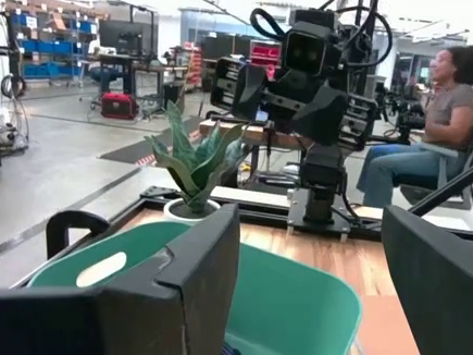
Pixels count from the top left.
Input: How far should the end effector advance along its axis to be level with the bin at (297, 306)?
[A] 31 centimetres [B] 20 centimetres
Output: [B]
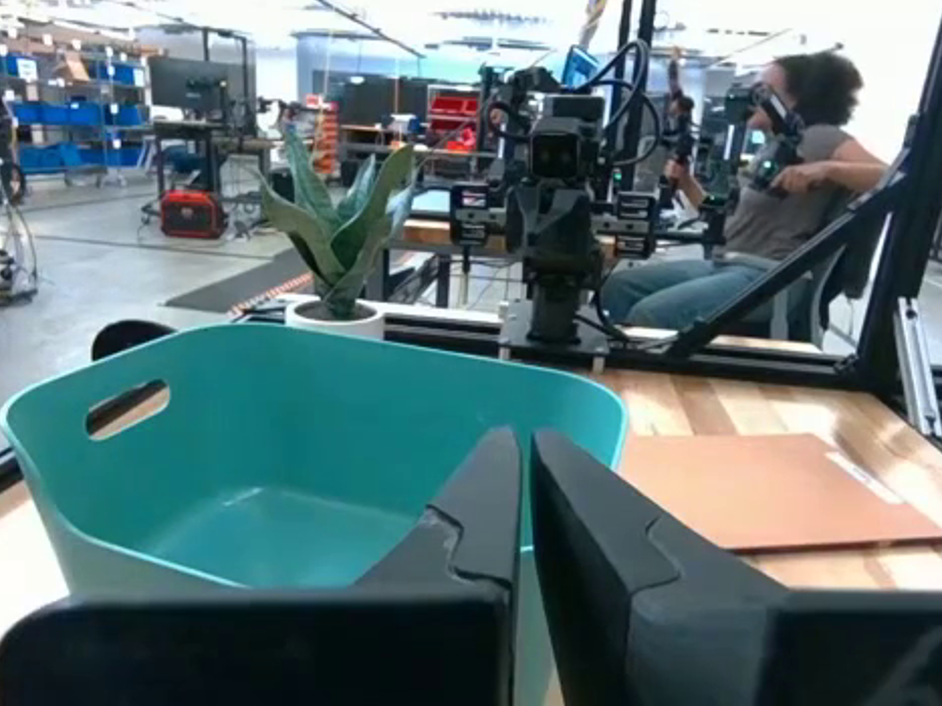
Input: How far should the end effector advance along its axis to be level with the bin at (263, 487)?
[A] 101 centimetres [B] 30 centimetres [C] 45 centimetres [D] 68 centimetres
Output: [B]
